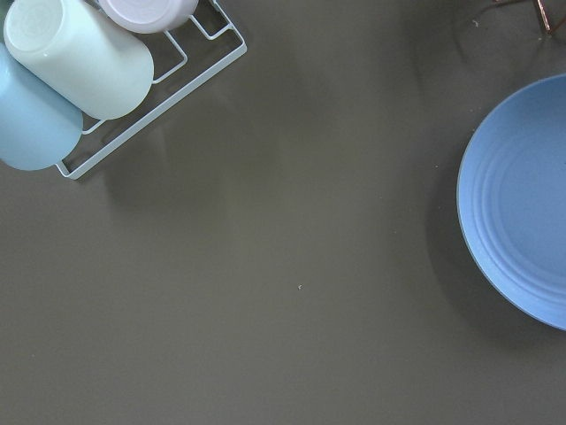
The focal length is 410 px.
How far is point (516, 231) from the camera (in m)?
0.372
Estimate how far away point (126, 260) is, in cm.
41.2
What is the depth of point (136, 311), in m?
0.405
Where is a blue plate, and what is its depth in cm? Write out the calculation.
Pixel: (511, 179)
Opposite edges: (511, 96), (511, 302)
Apparent span = 302 − 96 = 206 px
True span ≈ 17.9 cm
Depth = focal length × true span ÷ apparent span = 410 × 17.9 ÷ 206 = 35.6 cm
